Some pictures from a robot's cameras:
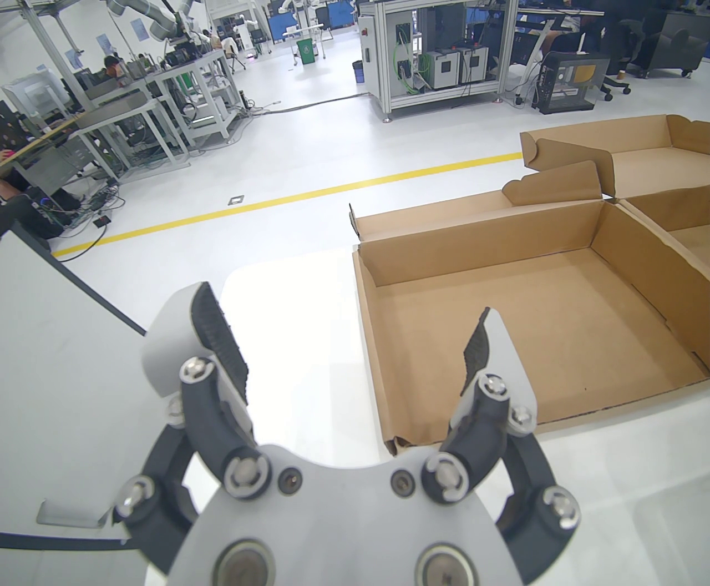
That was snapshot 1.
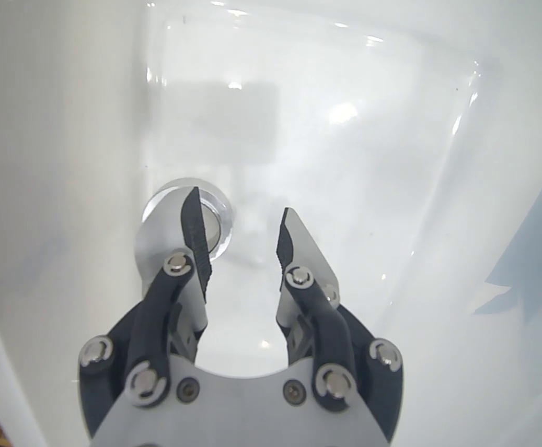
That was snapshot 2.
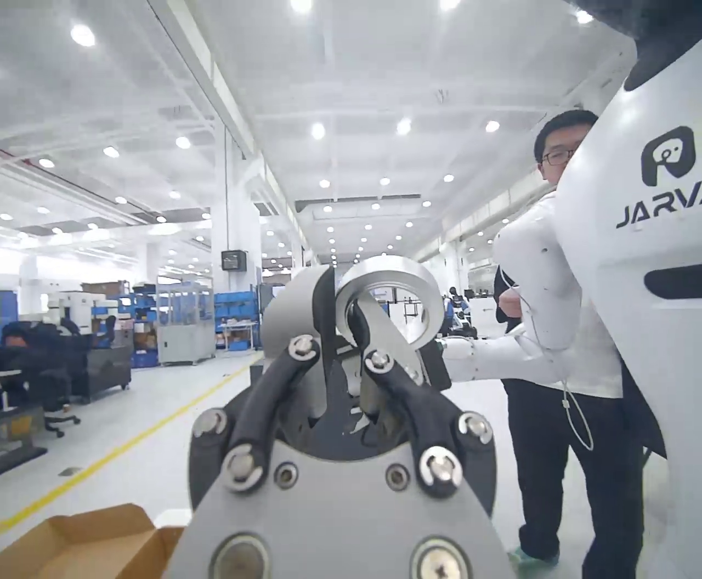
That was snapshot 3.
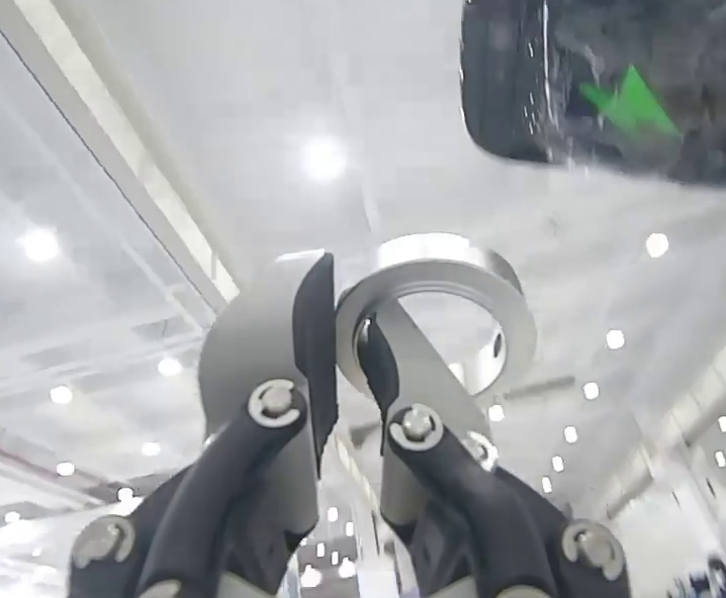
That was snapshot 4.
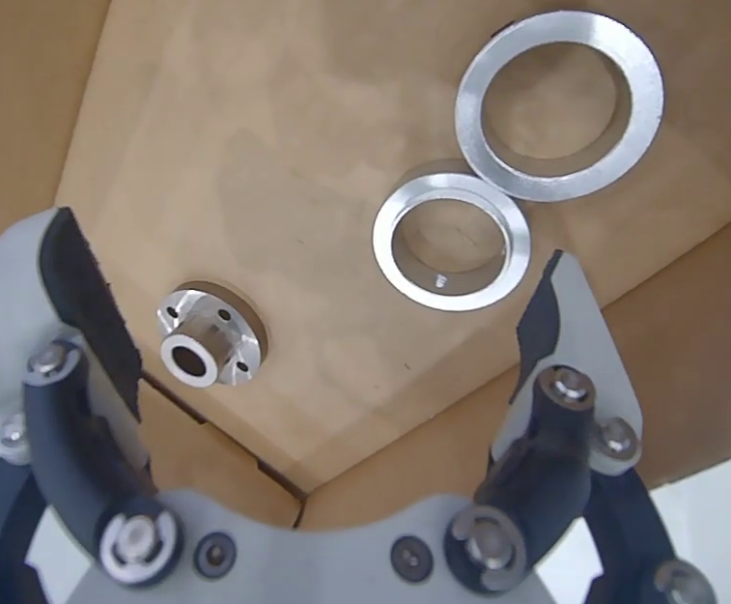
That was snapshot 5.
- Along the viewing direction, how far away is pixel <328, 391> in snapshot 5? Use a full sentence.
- The distance from the camera to pixel <328, 391> in snapshot 5 is 8.7 in.
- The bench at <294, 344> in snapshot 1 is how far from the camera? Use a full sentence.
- The camera depth at the bench at <294, 344> in snapshot 1 is 12.8 in.
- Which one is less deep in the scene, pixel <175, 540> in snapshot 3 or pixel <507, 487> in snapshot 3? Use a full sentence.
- Between pixel <175, 540> in snapshot 3 and pixel <507, 487> in snapshot 3, the lens is nearest to pixel <175, 540> in snapshot 3.
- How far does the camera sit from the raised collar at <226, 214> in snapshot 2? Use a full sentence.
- In camera coordinates, the raised collar at <226, 214> in snapshot 2 has a depth of 5.6 in.
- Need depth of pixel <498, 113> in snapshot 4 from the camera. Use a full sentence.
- Measured from the camera, pixel <498, 113> in snapshot 4 is 13.0 in away.
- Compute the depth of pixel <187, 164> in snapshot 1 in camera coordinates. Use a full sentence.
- In camera coordinates, pixel <187, 164> in snapshot 1 has a depth of 101.9 in.
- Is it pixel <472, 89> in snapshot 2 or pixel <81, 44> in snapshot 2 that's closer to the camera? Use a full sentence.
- Of pixel <81, 44> in snapshot 2 and pixel <472, 89> in snapshot 2, the one nearer the lens is pixel <81, 44> in snapshot 2.
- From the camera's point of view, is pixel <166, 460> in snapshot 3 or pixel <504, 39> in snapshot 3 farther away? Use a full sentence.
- Between pixel <166, 460> in snapshot 3 and pixel <504, 39> in snapshot 3, the one that lies farther from the camera is pixel <504, 39> in snapshot 3.
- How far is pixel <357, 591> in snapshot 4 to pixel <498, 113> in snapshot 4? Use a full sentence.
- Pixel <498, 113> in snapshot 4 lies at a distance from pixel <357, 591> in snapshot 4 of about 381.3 in.
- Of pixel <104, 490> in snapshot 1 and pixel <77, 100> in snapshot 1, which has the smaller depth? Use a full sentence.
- Looking at pixel <104, 490> in snapshot 1 and pixel <77, 100> in snapshot 1, the camera sits closer to pixel <104, 490> in snapshot 1.
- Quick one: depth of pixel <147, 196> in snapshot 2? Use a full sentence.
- Relative to the camera, pixel <147, 196> in snapshot 2 sits at a depth of 5.3 in.
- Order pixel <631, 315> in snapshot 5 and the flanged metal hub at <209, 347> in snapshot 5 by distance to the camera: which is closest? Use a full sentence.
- Out of pixel <631, 315> in snapshot 5 and the flanged metal hub at <209, 347> in snapshot 5, closest to the camera is pixel <631, 315> in snapshot 5.
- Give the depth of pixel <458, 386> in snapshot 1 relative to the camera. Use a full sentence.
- The depth of pixel <458, 386> in snapshot 1 is 10.0 in.
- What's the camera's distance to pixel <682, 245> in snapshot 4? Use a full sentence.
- In camera coordinates, pixel <682, 245> in snapshot 4 has a depth of 351.0 in.
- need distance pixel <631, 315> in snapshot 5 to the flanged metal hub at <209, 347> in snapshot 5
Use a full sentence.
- The actual distance between pixel <631, 315> in snapshot 5 and the flanged metal hub at <209, 347> in snapshot 5 is close to 6.2 in.
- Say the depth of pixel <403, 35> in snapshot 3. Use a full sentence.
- The distance from the camera to pixel <403, 35> in snapshot 3 is 210.2 in.
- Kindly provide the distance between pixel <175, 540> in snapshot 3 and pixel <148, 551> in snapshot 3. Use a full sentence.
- Between pixel <175, 540> in snapshot 3 and pixel <148, 551> in snapshot 3, the distance is 1.8 in.
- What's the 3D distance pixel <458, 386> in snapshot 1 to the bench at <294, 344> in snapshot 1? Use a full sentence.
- Measured point to point, pixel <458, 386> in snapshot 1 and the bench at <294, 344> in snapshot 1 are 7.4 in apart.
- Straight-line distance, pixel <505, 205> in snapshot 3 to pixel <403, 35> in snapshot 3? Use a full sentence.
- The direct distance between pixel <505, 205> in snapshot 3 and pixel <403, 35> in snapshot 3 works out to 274.7 in.
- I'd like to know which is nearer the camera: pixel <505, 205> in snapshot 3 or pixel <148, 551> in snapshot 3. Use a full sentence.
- Of pixel <148, 551> in snapshot 3 and pixel <505, 205> in snapshot 3, the one nearer the lens is pixel <148, 551> in snapshot 3.
